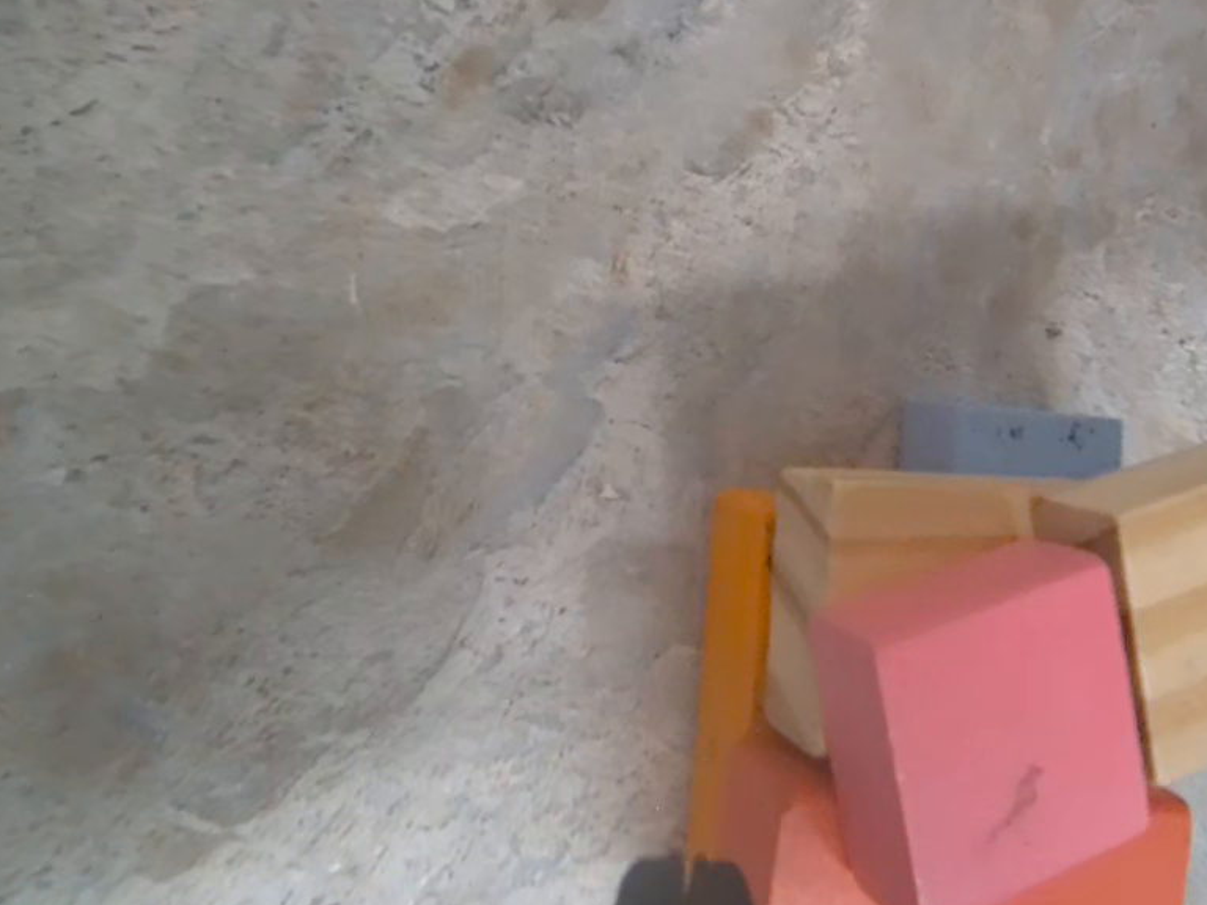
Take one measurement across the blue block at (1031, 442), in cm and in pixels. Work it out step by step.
Physical size ~ 3.2 cm
Endpoints: (899, 434), (1123, 448)
Size in the image = sqrt((1123 - 899)**2 + (448 - 434)**2) = 224 px
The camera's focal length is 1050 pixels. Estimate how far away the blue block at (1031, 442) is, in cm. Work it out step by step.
Depth = focal length * physical size / size in the image = 1050 * 3.2 / 224 = 15.0 cm
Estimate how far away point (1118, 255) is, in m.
0.173
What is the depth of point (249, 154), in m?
0.126
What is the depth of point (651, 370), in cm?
14.3
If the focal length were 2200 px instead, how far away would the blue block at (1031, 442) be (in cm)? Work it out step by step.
Depth = focal length * physical size / size in the image = 2200 * 3.2 / 224 = 31.4 cm
